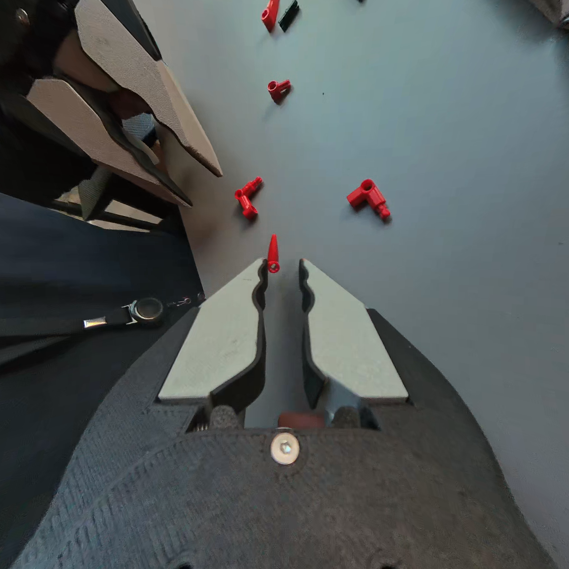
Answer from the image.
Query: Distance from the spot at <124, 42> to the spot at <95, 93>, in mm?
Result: 45 millimeters
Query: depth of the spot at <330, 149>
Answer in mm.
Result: 149 millimeters
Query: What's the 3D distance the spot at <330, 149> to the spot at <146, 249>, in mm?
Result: 224 millimeters
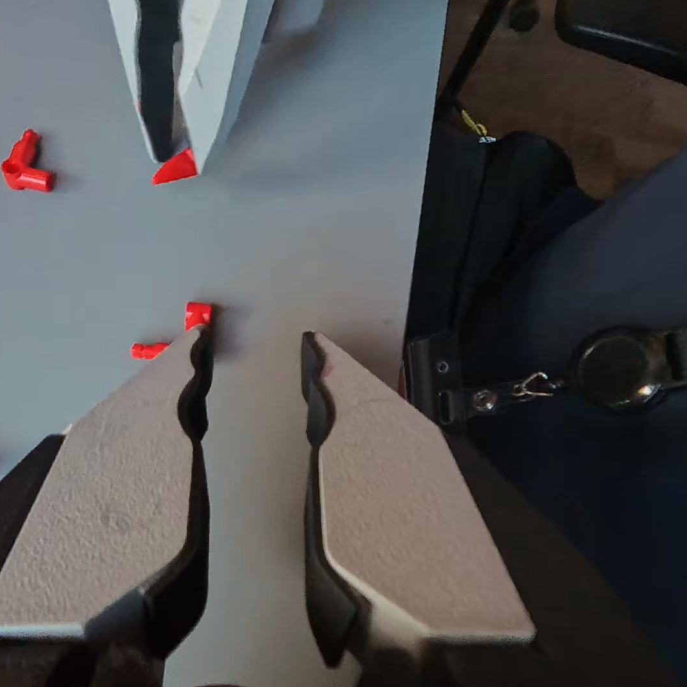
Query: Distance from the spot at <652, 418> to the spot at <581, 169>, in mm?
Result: 1163 millimeters
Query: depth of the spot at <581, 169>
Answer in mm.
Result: 1216 millimeters
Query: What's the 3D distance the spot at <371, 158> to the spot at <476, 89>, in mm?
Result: 1146 millimeters
